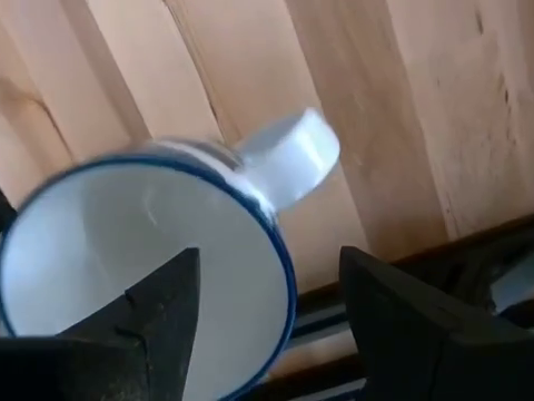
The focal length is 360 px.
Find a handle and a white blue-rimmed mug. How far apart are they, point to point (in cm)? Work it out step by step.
Handle: at (290, 154), depth ≈ 9.9 cm
White blue-rimmed mug: at (78, 235), depth ≈ 11.7 cm
Difference across the image ≈ 7.0 cm
Depth difference = 11.7 - 9.9 = 1.8 cm
Distance = √(difference across the image² + depth difference²) = √(7.0² + 1.8²) = 7.2 cm
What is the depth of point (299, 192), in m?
0.10
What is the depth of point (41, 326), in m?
0.11
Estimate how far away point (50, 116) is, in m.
0.19
